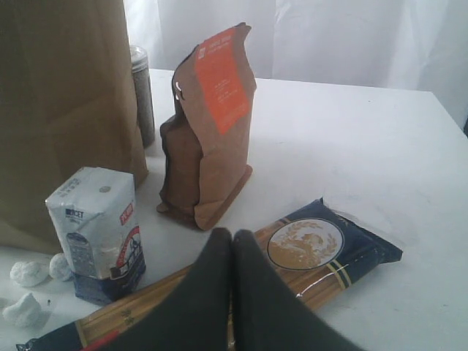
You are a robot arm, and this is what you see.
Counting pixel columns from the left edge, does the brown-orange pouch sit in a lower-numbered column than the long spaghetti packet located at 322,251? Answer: yes
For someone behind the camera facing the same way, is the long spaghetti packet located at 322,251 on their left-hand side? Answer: no
